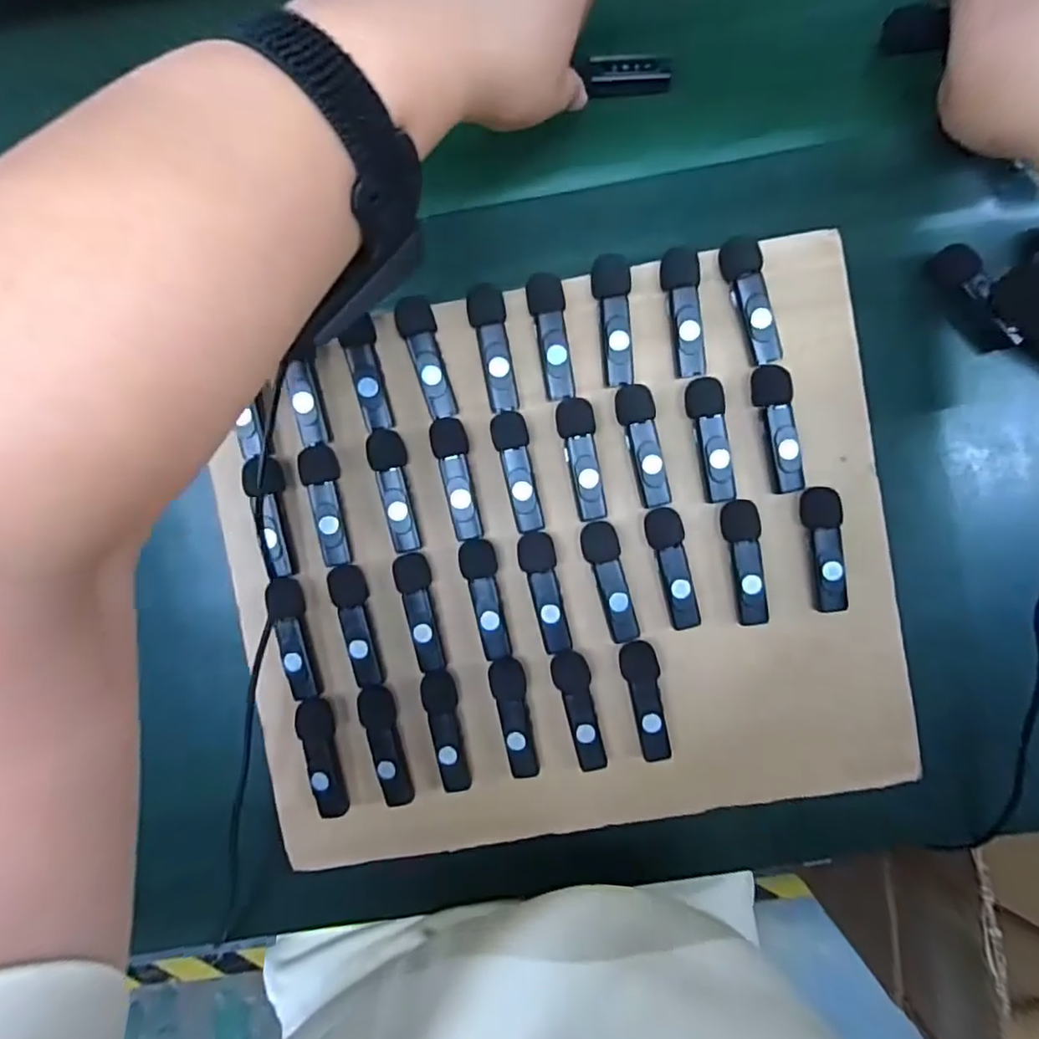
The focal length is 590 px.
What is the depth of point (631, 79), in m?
0.331
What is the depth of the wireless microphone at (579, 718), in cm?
32.1
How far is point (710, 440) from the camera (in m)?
0.303
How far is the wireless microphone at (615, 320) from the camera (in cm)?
31.0
